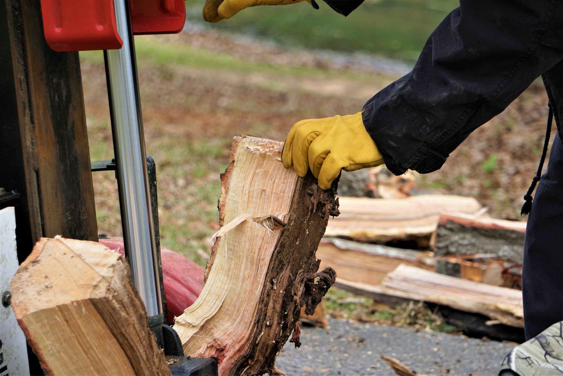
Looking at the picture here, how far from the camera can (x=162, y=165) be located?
10.1 metres

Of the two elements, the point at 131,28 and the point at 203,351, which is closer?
the point at 131,28

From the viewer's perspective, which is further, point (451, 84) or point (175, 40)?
point (175, 40)

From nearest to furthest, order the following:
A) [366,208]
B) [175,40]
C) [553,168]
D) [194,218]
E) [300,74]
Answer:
[553,168] < [366,208] < [194,218] < [300,74] < [175,40]

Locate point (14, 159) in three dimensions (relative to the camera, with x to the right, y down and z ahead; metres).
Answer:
(-0.71, -0.08, 2.45)

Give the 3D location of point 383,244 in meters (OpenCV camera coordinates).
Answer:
(0.74, 0.41, 6.67)

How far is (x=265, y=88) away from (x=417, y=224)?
386 inches

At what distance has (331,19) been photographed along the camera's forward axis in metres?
27.2

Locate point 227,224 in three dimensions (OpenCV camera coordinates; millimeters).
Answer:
(-187, 124, 3158)

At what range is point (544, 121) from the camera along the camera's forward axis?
11.8 m

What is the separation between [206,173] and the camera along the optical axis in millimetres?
9914

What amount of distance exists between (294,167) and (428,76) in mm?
546

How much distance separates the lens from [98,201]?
8547mm

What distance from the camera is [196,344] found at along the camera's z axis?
276 cm

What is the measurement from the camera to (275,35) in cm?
2356

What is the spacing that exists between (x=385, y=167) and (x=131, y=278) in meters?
6.24

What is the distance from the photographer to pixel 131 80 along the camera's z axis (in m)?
2.35

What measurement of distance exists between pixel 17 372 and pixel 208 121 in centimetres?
1094

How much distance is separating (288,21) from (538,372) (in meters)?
24.9

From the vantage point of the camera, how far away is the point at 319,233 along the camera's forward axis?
9.96 ft

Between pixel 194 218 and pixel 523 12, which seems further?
pixel 194 218

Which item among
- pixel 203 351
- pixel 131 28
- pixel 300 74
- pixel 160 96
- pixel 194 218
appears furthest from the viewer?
pixel 300 74

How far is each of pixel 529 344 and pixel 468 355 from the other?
254cm
